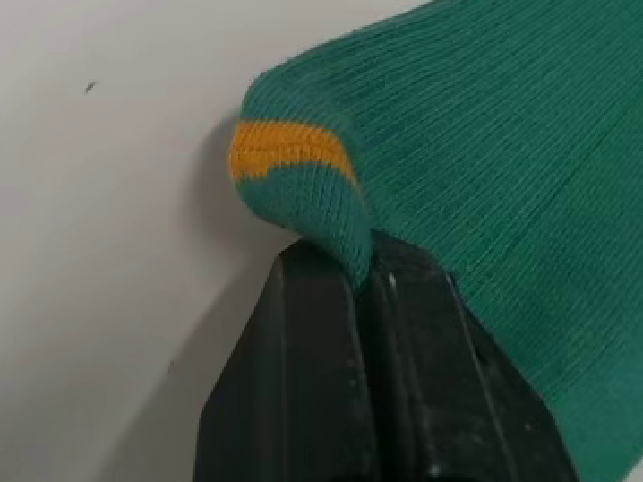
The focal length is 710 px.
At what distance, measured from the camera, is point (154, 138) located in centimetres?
10.8

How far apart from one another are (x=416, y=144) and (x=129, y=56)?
48 millimetres

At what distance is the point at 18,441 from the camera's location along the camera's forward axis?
90 millimetres

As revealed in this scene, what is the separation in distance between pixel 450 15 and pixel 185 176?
55 millimetres

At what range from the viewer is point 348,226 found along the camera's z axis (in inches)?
3.31

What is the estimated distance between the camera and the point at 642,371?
108 millimetres

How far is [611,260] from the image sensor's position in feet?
0.37

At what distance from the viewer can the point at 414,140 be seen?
4.35 inches

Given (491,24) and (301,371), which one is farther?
(491,24)

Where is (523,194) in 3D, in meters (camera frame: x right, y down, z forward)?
(0.032, -0.008, 0.114)

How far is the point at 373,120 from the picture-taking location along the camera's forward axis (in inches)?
4.28

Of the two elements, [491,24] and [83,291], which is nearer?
[83,291]

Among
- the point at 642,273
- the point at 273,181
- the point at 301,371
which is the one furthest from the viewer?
the point at 642,273

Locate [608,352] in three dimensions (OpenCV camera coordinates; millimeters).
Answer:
(41, 16, 107)

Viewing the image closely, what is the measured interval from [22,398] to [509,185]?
0.255ft

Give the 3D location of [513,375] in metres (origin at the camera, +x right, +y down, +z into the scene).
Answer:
(0.018, 0.013, 0.070)

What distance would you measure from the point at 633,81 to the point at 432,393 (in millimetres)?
94

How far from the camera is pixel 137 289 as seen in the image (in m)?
0.10

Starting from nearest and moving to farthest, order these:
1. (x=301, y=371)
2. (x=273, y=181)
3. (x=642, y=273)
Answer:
(x=301, y=371) < (x=273, y=181) < (x=642, y=273)

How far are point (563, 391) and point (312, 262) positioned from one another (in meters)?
0.04

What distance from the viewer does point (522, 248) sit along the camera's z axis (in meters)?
0.11

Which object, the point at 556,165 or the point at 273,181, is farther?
the point at 556,165

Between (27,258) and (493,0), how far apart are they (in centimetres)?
9.2
